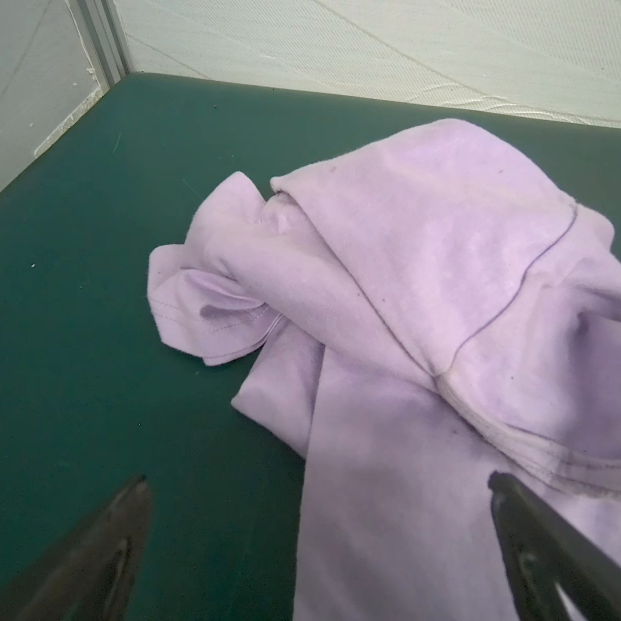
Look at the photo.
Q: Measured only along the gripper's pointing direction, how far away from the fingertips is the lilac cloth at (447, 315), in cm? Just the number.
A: 5.6
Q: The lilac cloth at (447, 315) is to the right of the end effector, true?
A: yes
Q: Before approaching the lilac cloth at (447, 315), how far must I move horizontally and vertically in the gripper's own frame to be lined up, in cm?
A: 5.0 right; 2.3 up
